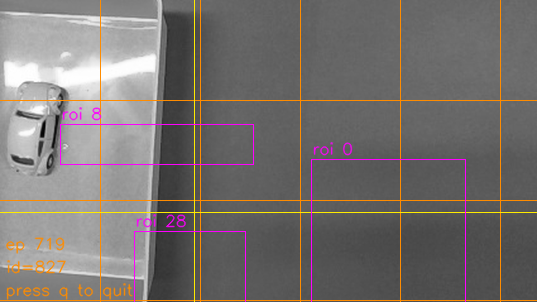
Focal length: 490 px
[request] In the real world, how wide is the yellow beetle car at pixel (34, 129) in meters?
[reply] 0.049 m
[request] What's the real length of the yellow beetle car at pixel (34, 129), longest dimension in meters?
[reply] 0.103 m
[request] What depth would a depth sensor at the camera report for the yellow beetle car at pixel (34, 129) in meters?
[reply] 0.526 m
